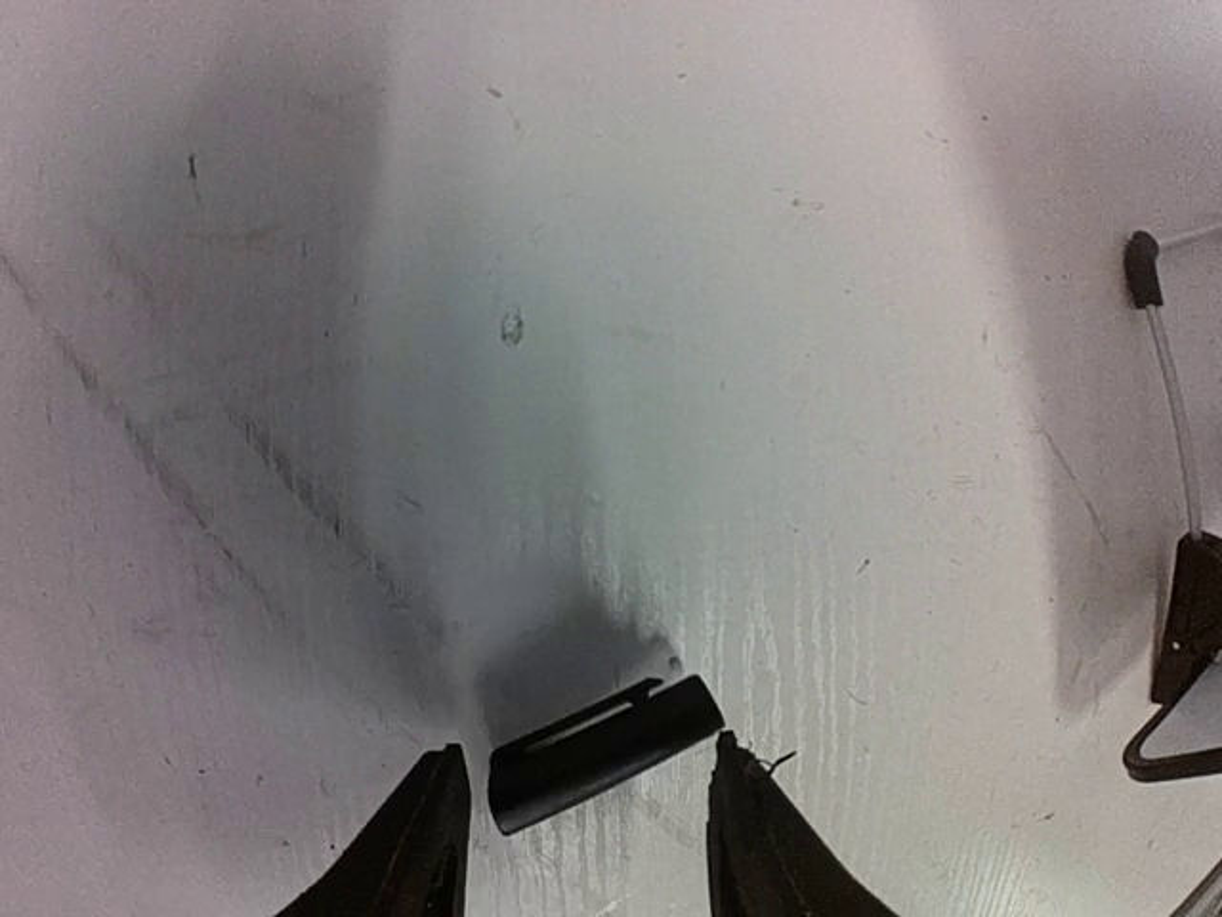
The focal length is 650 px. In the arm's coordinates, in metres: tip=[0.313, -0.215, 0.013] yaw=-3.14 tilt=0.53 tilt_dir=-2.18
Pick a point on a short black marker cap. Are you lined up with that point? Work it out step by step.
Short black marker cap: at (602, 751)
Spot straight below the gripper: (588, 763)
Offset right in the picture ≈ 0.003 m
Offset up in the picture ≈ 0.002 m
Picture right, in the arm's axes = (cos(yaw), sin(yaw)) = (cos(-3.14), sin(-3.14)) = (-1.000, -0.002)
Picture up, in the arm's axes = (-sin(yaw), cos(yaw)) = (0.002, -1.000)
Move = offset right * picture right + offset up * picture up = 0.003 * (-1.000, -0.002) + 0.002 * (0.002, -1.000) = (-0.003, -0.002) m
New position = tip + move = (0.313, -0.215) + (-0.003, -0.002) = (0.310, -0.217) m
Distance to move = sqrt((-0.003)^2 + (-0.002)^2) = 0.004 m
Lined up (within 0.02 m)? 0.004 < 0.02, so yes
